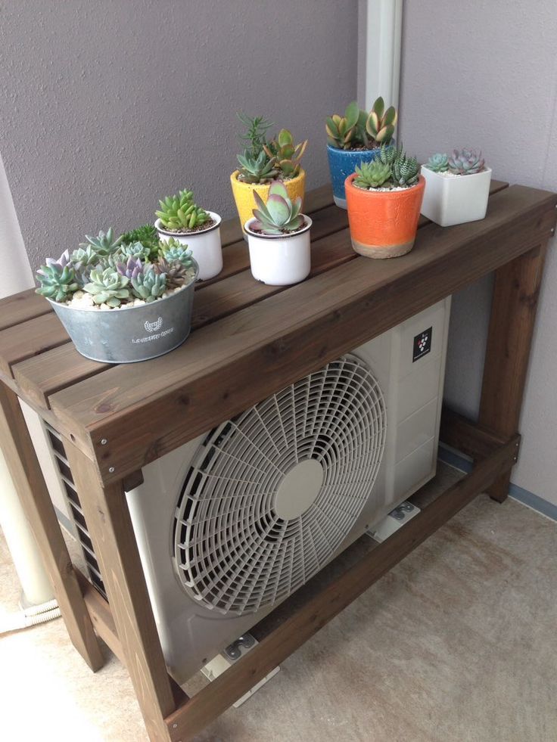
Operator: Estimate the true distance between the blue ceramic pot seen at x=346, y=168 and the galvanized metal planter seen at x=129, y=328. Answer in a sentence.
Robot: The 3D distance between the blue ceramic pot seen at x=346, y=168 and the galvanized metal planter seen at x=129, y=328 comes to 0.58 metres.
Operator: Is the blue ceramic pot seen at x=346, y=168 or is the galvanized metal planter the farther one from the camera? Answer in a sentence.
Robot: Looking at the blue ceramic pot seen at x=346, y=168 and the galvanized metal planter, the one further back is the blue ceramic pot.
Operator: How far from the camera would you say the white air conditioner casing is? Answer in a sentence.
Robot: The white air conditioner casing appears at a camera distance of 1.69 metres.
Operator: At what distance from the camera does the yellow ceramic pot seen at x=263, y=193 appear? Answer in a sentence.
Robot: The distance from the camera to the yellow ceramic pot seen at x=263, y=193 is 1.64 metres.
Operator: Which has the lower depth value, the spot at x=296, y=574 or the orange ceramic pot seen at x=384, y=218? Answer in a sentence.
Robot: Of the spot at x=296, y=574 and the orange ceramic pot seen at x=384, y=218, the shallower in depth is the orange ceramic pot seen at x=384, y=218.
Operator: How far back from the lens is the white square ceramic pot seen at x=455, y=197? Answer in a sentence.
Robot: The camera is separated from the white square ceramic pot seen at x=455, y=197 by 1.71 metres.
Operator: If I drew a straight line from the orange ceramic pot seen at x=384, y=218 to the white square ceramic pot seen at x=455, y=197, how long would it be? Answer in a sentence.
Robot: In the real scene, the orange ceramic pot seen at x=384, y=218 and the white square ceramic pot seen at x=455, y=197 are separated by 0.19 metres, point to point.
